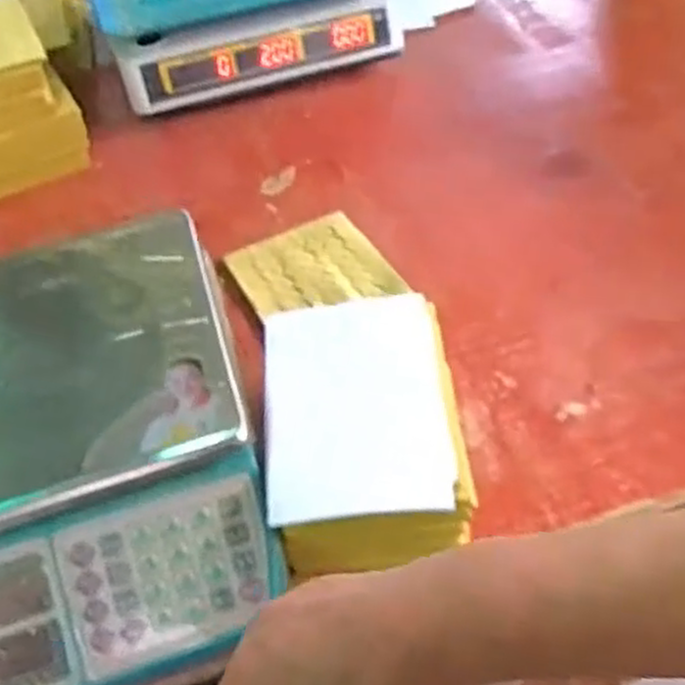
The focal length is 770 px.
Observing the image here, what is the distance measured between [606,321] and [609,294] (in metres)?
0.032

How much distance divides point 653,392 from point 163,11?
2.078 ft

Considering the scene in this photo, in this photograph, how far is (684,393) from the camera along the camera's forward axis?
57.0 centimetres

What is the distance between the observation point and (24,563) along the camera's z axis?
47.0cm

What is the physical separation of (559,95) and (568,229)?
0.713 feet

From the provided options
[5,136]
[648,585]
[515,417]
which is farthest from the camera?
[5,136]

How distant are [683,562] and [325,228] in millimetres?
531

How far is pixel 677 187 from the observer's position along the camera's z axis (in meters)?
0.709

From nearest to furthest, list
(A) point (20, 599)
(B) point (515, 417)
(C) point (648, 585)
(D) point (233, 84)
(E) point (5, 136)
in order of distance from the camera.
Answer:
(C) point (648, 585) → (A) point (20, 599) → (B) point (515, 417) → (E) point (5, 136) → (D) point (233, 84)

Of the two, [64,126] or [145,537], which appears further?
[64,126]

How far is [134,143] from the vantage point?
844 mm

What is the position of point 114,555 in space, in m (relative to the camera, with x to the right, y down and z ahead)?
(-0.137, 0.128, 0.474)

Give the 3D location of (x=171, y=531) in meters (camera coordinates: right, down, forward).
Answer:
(-0.103, 0.115, 0.478)

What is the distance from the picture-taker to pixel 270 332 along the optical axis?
0.543 m

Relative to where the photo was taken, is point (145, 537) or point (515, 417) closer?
point (145, 537)

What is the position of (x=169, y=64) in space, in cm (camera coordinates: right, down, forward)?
(-18.2, -29.4, 81.5)

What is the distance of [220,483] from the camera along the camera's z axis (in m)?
0.481

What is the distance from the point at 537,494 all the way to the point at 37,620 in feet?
1.081

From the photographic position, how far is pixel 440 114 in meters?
0.830

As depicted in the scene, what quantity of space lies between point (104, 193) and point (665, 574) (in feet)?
2.232

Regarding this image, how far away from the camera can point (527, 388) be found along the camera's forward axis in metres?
0.594

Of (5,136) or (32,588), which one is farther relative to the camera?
(5,136)

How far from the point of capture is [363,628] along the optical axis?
289 millimetres
